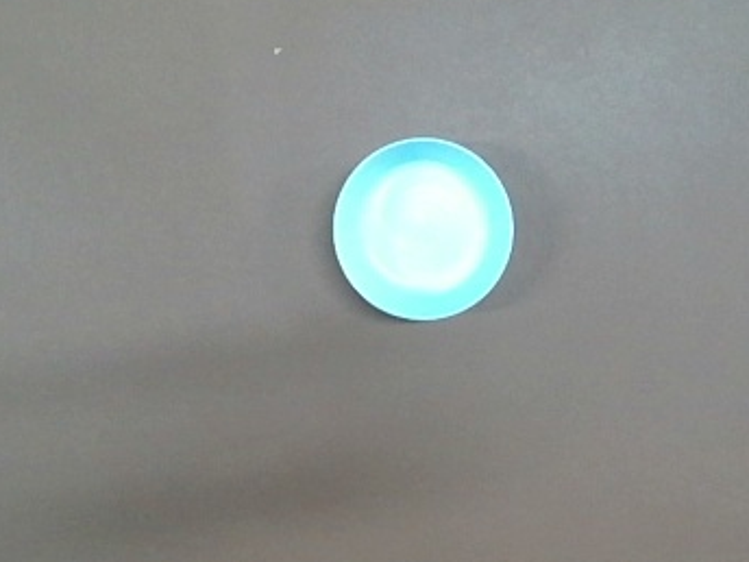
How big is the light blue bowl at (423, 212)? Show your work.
Actual size ≈ 12.3 cm
Opposite edges: (423, 138), (423, 319)
Size in pixels = 319 − 138 = 181 px
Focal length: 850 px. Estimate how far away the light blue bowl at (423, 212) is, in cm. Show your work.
Distance = focal length × actual size ÷ size in pixels = 850 × 12.3 ÷ 181 = 57.8 cm
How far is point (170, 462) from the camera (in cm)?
63.8
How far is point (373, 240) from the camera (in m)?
0.600
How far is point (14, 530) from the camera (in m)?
0.648
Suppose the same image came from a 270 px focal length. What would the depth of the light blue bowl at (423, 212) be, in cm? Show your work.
Distance = focal length × actual size ÷ size in pixels = 270 × 12.3 ÷ 181 = 18.3 cm
